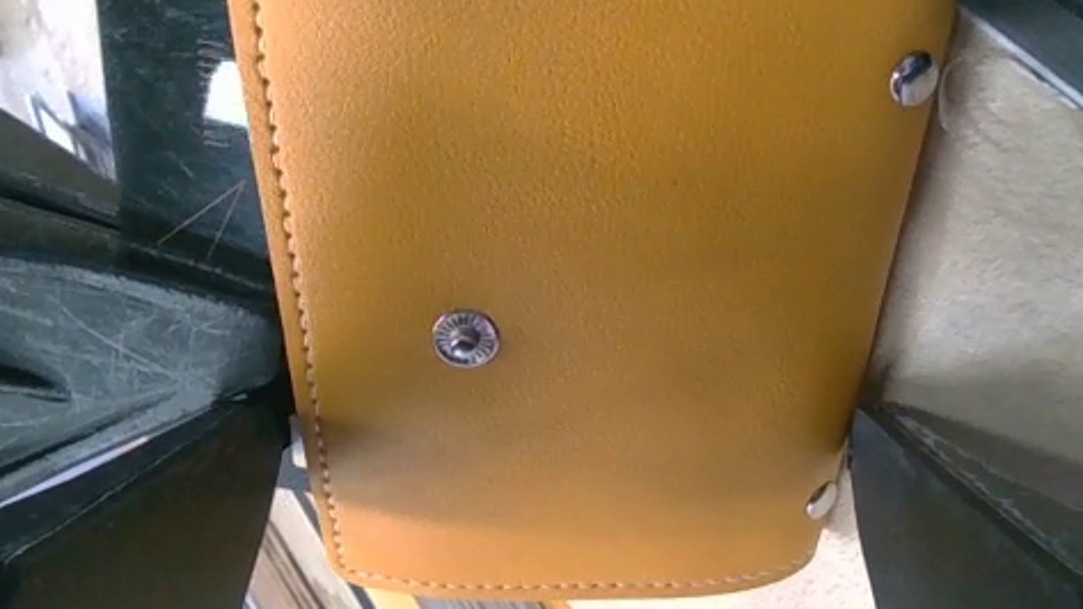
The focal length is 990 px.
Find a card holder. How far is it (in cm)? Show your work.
Location: (587, 131)
Edges: (266, 218), (905, 206)
Span in pixels = √((905 − 266)² + (218 − 206)²) = 639 px
True span ≈ 8.0 cm
Distance = focal length × true span ÷ span in pixels = 990 × 8.0 ÷ 639 = 12.4 cm
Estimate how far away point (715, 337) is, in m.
0.132
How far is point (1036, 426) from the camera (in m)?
0.132
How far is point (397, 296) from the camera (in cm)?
12.8
